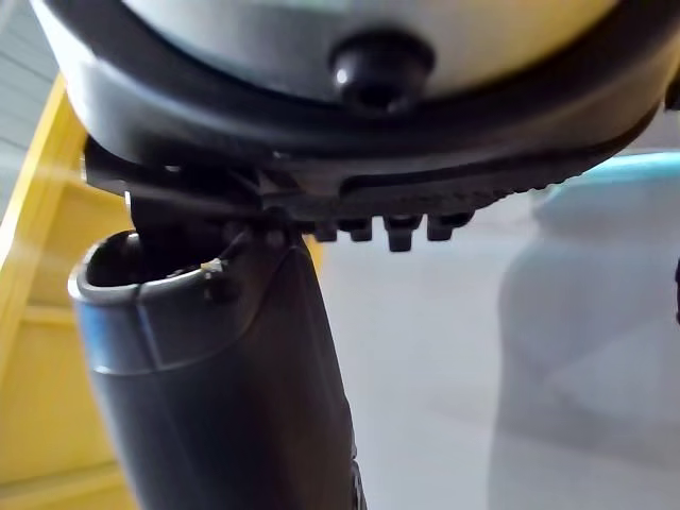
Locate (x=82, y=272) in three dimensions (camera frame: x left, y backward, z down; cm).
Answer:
(5.6, -6.8, 0.3)

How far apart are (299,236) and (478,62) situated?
0.173 feet

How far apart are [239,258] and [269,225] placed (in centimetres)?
1.2

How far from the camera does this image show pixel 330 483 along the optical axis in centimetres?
8.8

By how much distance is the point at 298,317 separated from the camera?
8.0 cm

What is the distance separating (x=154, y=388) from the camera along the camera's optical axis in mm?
61

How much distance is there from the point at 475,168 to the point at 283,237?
4.5cm

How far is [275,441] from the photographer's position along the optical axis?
0.063 m

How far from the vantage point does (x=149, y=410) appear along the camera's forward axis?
0.203 ft

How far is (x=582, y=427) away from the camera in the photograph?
7.87 inches

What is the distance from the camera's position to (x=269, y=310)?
72 mm

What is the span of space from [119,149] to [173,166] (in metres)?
0.010

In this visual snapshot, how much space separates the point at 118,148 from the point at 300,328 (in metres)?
0.053

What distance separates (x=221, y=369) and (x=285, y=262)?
27mm

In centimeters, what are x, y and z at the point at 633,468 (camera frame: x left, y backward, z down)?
(-16.9, -18.5, 12.2)

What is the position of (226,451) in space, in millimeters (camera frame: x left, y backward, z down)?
(23, -61, 36)

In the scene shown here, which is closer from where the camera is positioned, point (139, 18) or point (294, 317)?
point (139, 18)

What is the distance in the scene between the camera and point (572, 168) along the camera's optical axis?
0.206ft

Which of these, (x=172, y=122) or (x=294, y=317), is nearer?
(x=172, y=122)

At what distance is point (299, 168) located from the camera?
0.203 feet
